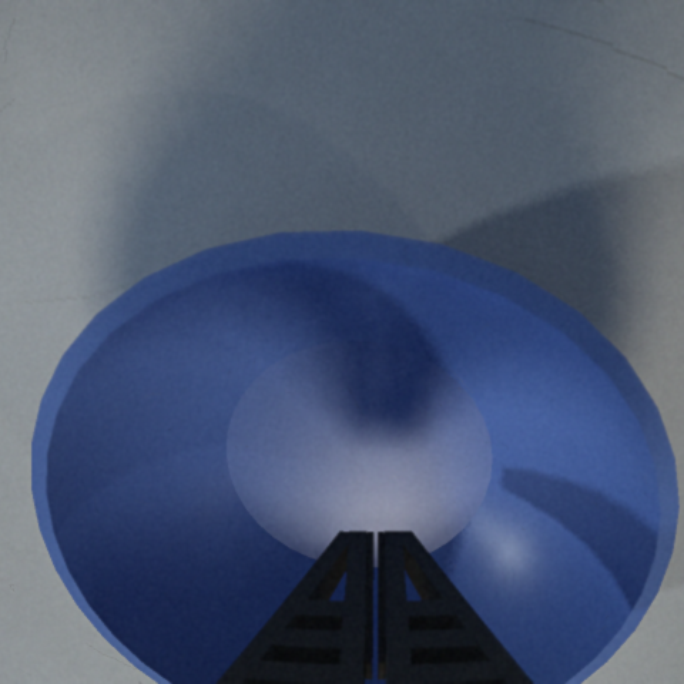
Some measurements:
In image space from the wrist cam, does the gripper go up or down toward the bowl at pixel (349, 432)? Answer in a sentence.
In the camera picture, the vertical way to aim at the bowl is up.
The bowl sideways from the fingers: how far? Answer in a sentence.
Laterally, the bowl lies away from the gripper tips by 5 millimetres to the left.
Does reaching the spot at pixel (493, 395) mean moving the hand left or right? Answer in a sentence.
With respect to the fingers, the spot at pixel (493, 395) is located on the right.
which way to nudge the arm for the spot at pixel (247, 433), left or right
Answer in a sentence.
For alignment with the spot at pixel (247, 433), the direction of travel is left.
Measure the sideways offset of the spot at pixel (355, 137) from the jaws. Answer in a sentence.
The TCP must translate sideways to align with the spot at pixel (355, 137), by 4 millimetres to the left.
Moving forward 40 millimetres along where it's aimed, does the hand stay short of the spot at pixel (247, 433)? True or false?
False
